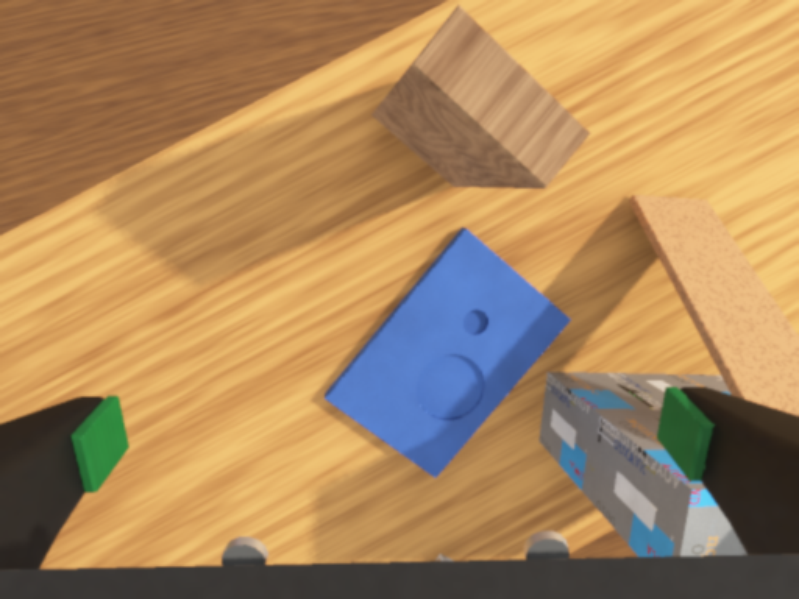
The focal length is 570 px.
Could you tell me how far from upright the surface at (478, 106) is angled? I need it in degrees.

90

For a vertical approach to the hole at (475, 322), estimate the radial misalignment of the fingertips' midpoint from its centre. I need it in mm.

71

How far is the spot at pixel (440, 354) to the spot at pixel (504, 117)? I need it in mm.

155

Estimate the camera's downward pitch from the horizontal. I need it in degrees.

76

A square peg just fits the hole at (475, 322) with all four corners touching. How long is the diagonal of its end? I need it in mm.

14

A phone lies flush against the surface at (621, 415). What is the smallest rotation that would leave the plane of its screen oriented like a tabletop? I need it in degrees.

90

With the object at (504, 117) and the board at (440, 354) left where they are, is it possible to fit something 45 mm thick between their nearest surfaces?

no

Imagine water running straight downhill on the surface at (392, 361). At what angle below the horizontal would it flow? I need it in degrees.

0

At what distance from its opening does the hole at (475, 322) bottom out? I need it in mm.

4

